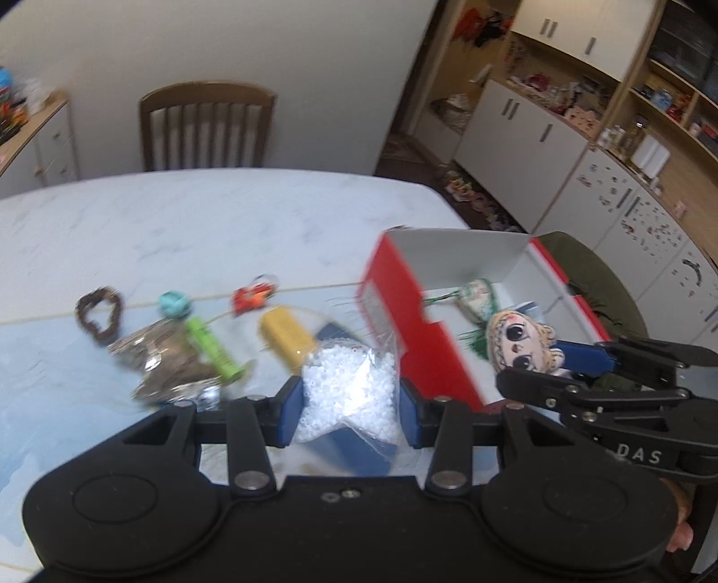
point 156,211 depth (from camera) (centimetres) = 43.3
farther from lens, point 217,493 or point 194,332 = point 194,332
point 139,287 to point 528,258 straight line (centimetres) = 55.5
camera-nearest of point 469,396 and point 139,287 = point 469,396
camera range to point 567,308 (centimetres) = 41.6
point 528,258 distance from viewpoint (centimetres) = 47.7
